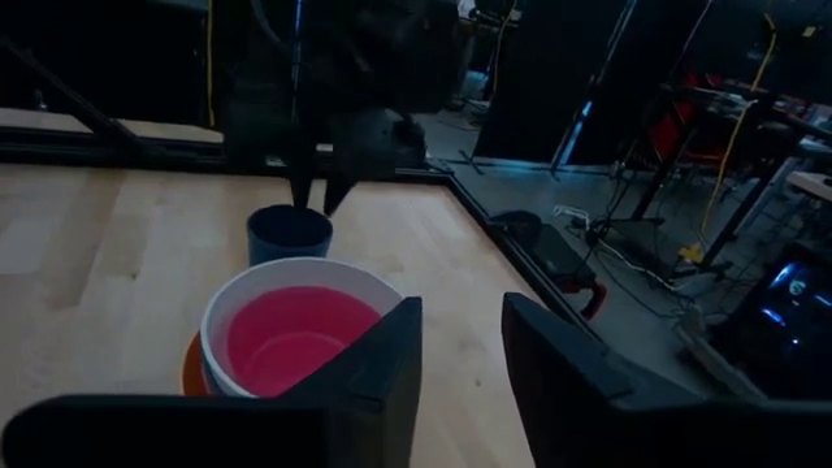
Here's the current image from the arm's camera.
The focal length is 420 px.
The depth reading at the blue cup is 415 mm.
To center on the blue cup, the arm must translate left.
